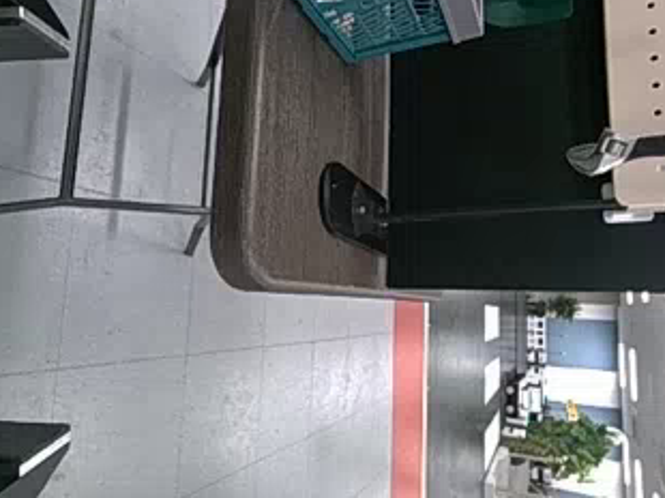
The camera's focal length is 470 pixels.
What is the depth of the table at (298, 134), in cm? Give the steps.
Physical size ≈ 25.3 cm
Edges: (296, 291), (301, 14)
Apparent size = sqrt((301 - 296)^2 + (291 - 14)^2) = 277 px
Depth = focal length * physical size / apparent size = 470 * 25.3 / 277 = 42.9 cm
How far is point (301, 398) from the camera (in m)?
1.77
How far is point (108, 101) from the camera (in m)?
1.05
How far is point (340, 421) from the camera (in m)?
2.05
